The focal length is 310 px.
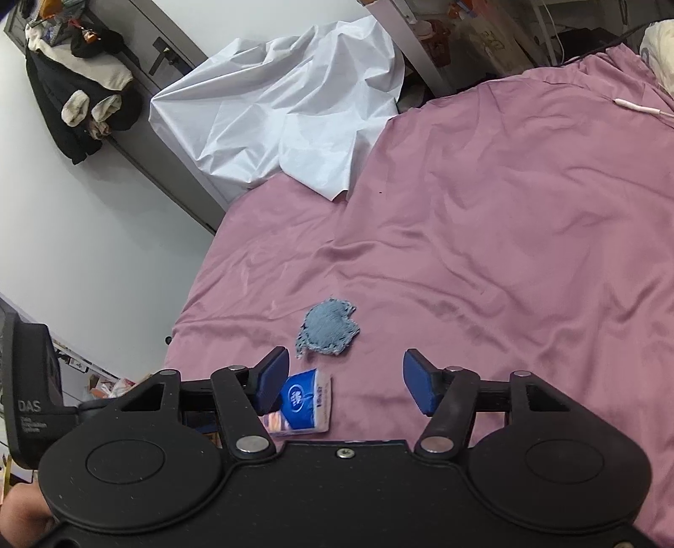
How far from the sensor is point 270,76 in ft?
2.187

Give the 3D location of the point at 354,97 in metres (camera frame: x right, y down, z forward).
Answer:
(0.018, -0.357, 0.551)

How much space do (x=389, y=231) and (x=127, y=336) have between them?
1376mm

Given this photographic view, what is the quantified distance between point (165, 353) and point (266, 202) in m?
1.167

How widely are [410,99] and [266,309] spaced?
0.469 m

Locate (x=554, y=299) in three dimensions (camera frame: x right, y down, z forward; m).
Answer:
(0.138, 0.014, 0.175)

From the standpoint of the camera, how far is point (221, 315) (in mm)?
436

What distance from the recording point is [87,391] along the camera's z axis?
4.950 feet

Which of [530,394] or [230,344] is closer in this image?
[530,394]

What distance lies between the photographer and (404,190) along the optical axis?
346mm

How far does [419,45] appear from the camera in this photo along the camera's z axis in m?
0.447

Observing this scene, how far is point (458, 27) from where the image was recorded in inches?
21.30

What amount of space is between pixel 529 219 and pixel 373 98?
434 millimetres

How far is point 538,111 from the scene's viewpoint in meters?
0.286

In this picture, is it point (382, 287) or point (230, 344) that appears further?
point (230, 344)

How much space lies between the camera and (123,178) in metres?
1.218

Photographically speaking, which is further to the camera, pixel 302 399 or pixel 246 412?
pixel 302 399
